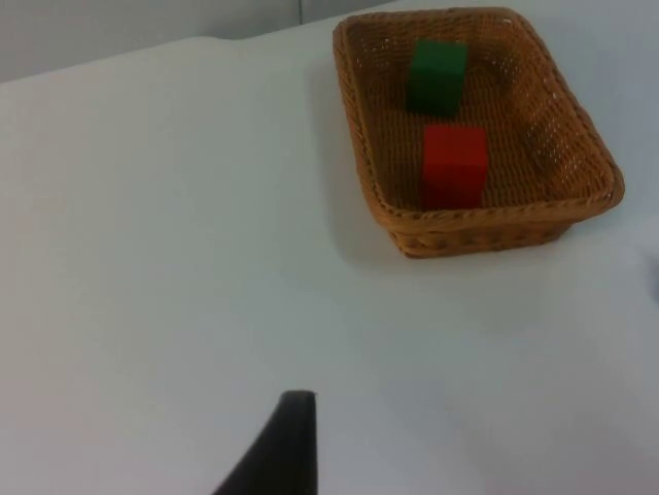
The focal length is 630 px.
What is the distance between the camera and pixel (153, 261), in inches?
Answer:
approximately 20.1 in
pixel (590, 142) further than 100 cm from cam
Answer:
no
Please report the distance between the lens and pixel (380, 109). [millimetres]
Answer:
approximately 622 mm
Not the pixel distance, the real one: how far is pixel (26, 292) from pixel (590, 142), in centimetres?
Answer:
approximately 45.6 cm
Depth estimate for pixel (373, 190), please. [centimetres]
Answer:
approximately 47.0 cm
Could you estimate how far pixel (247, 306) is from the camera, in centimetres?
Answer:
approximately 48.1 cm
